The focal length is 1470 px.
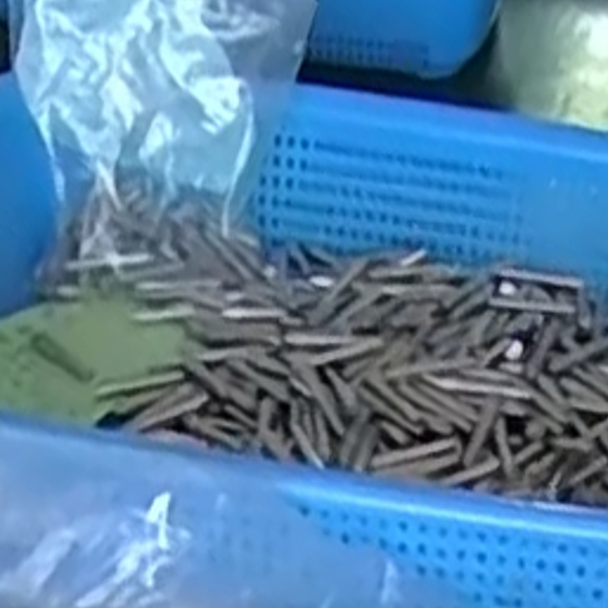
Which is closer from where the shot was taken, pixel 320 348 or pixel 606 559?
pixel 606 559

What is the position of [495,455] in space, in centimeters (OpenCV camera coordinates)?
(5.5, 4.4, 42.0)

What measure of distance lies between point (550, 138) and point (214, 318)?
129 millimetres

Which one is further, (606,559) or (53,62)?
(53,62)

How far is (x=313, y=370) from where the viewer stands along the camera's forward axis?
0.455 metres

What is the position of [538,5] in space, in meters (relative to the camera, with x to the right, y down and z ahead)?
(0.141, -0.180, 0.886)

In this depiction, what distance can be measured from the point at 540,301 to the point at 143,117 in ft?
0.488

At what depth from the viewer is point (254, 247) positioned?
53.0 centimetres

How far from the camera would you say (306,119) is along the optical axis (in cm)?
52.3

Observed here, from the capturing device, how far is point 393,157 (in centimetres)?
51.8

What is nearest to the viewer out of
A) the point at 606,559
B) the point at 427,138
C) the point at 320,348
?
the point at 606,559

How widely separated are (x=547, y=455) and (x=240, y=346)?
114 millimetres

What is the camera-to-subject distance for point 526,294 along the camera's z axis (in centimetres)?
49.6

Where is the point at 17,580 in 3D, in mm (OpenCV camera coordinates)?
(-64, 62, 338)

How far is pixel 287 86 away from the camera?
0.518m

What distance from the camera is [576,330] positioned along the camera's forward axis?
0.480 metres

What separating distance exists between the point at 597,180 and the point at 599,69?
0.278m

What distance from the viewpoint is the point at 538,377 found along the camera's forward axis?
1.497ft

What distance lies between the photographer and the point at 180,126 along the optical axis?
51.2 cm

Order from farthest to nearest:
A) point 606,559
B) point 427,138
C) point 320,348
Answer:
1. point 427,138
2. point 320,348
3. point 606,559

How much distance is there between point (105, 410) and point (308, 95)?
13.3cm

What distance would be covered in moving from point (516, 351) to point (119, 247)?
14.5 cm
